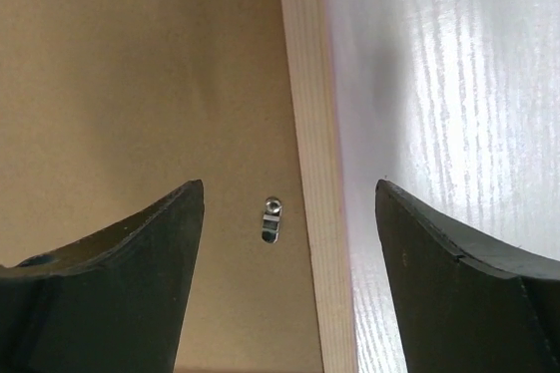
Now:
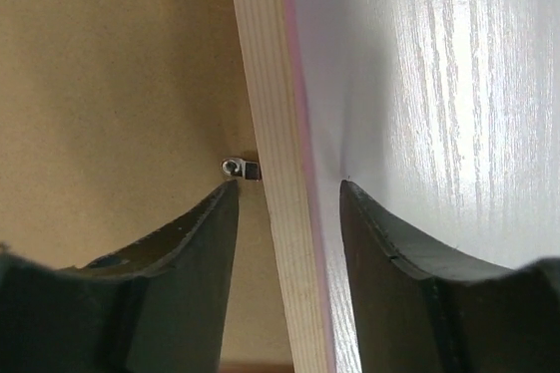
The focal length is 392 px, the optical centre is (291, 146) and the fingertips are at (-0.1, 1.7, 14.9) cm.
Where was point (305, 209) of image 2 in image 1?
[341, 243]
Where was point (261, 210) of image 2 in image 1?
[298, 243]
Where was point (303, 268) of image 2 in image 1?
[338, 292]
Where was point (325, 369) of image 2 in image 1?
out of view
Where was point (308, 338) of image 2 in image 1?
[339, 353]
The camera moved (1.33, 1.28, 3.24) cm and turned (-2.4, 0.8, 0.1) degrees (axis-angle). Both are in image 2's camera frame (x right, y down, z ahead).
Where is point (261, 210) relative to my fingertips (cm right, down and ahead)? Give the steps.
Same point in image 1: (298, 243)
Lens distortion: small
Corrected for the turn = (298, 243) rotated by (2.4, -0.8, -0.1) degrees = (293, 226)
Shift in x = 293 - 261 = 32 px
Pixels from centre = 293 - 291 = 2 px
Depth = (focal length * move right - pixels from centre * move ahead) / shift = (392 * 1.33 - 2 * 3.24) / 32 = (521.36 - 6.48) / 32 = 514.88 / 32 = 16.1 cm
Right of the camera = (x - centre x) * depth / focal length = (261 - 291) * 16.1 / 392 = -1.2 cm
Down from the camera = (y - centre y) * depth / focal length = (210 - 146) * 16.1 / 392 = 2.6 cm
Offset = (right, down, depth) - fingertips = (-1.2, 2.6, 16.1) - (-0.1, 1.7, 14.9) = (-1.1, 0.9, 1.2) cm
Is that point where the fingertips would close? maybe
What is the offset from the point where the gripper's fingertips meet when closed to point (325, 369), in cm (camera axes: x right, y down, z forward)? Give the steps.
Same point in image 1: out of view, so can't triangulate
Depth: about 18.1 cm
Right of the camera = (x - centre x) * depth / focal length = (325 - 291) * 18.1 / 392 = 1.6 cm
Down from the camera = (y - centre y) * depth / focal length = (369 - 146) * 18.1 / 392 = 10.3 cm
Offset = (right, down, depth) - fingertips = (1.6, 10.3, 18.1) - (-0.1, 1.7, 14.9) = (1.7, 8.6, 3.2) cm
Is that point where the fingertips would close? no
